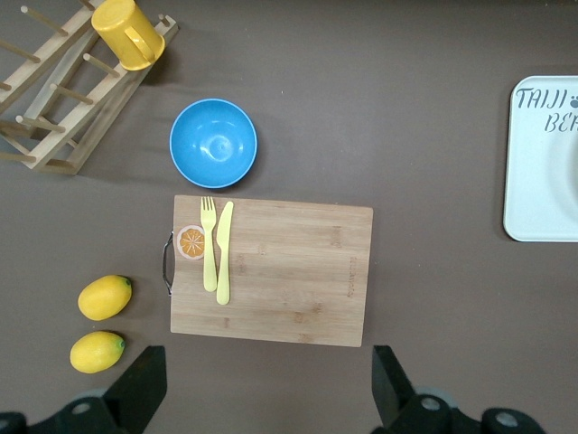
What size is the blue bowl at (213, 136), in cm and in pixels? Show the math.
Real size: about 13.4 cm
Edges: (213, 99), (213, 187)
Apparent size = 187 - 99 = 88 px
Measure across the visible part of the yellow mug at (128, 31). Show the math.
Real size: about 6.5 cm
Edges: (109, 47), (146, 18)
Apparent size = sqrt((146 - 109)^2 + (47 - 18)^2) = 47 px
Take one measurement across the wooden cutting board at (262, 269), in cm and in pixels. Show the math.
Real size: about 32.0 cm
Edges: (175, 263), (366, 277)
Apparent size = sqrt((366 - 175)^2 + (277 - 263)^2) = 192 px
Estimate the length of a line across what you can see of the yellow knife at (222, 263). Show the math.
Real size: about 16.5 cm
Edges: (221, 304), (225, 205)
Apparent size = sqrt((225 - 221)^2 + (304 - 205)^2) = 99 px
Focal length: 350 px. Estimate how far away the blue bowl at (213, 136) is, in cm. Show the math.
Distance = focal length * real size / apparent size = 350 * 13.4 / 88 = 53.3 cm
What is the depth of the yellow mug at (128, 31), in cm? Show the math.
Distance = focal length * real size / apparent size = 350 * 6.5 / 47 = 48.4 cm
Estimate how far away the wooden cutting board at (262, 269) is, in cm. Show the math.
Distance = focal length * real size / apparent size = 350 * 32.0 / 192 = 58.3 cm
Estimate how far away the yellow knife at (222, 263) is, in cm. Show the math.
Distance = focal length * real size / apparent size = 350 * 16.5 / 99 = 58.3 cm
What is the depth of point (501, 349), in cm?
59.4
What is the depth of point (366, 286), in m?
0.58
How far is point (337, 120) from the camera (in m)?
0.57
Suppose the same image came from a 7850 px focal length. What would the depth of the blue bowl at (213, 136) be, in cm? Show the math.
Distance = focal length * real size / apparent size = 7850 * 13.4 / 88 = 1195.3 cm
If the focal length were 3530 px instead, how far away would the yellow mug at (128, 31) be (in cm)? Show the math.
Distance = focal length * real size / apparent size = 3530 * 6.5 / 47 = 488.2 cm
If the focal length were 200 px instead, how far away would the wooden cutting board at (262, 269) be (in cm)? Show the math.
Distance = focal length * real size / apparent size = 200 * 32.0 / 192 = 33.3 cm
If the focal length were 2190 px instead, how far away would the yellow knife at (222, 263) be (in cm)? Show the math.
Distance = focal length * real size / apparent size = 2190 * 16.5 / 99 = 365.0 cm
